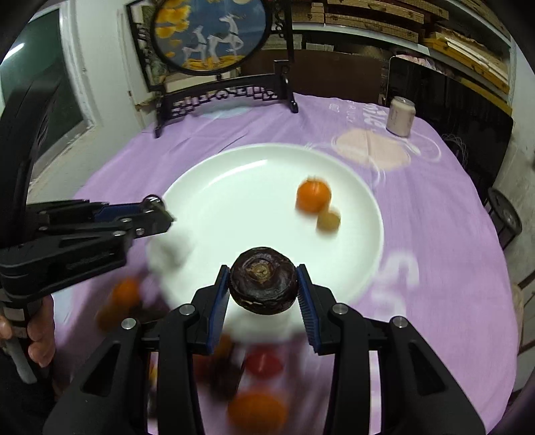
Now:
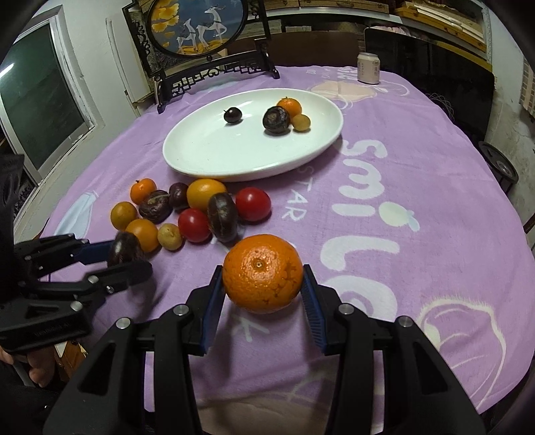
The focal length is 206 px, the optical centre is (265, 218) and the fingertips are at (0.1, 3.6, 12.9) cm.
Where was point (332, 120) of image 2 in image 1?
[369, 227]
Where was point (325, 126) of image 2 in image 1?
[358, 231]
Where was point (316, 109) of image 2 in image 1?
[347, 195]
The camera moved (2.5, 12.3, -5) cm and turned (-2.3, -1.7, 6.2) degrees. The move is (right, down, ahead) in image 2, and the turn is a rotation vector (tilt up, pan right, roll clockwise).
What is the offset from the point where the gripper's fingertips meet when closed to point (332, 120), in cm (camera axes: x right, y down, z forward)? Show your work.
Match in image 1: (369, 227)
Lens distortion: too large to triangulate
Depth ~ 24.6 cm
Right of the camera ~ 9.1 cm
Down from the camera ~ -13.3 cm
From the fingertips = (right, down, depth) - fingertips = (9.1, -13.3, 24.6) - (0.1, 3.6, 12.9) = (9.0, -16.9, 11.7) cm
Would the fingertips close on that exact spot? no
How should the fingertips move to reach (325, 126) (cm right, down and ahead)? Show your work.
Match in image 1: (358, 231)
Lens distortion: too large to triangulate
Depth ~ 25.3 cm
Right of the camera ~ 8.2 cm
Down from the camera ~ -12.6 cm
From the fingertips = (right, down, depth) - fingertips = (8.2, -12.6, 25.3) - (0.1, 3.6, 12.9) = (8.1, -16.2, 12.4) cm
Would the fingertips close on that exact spot? no
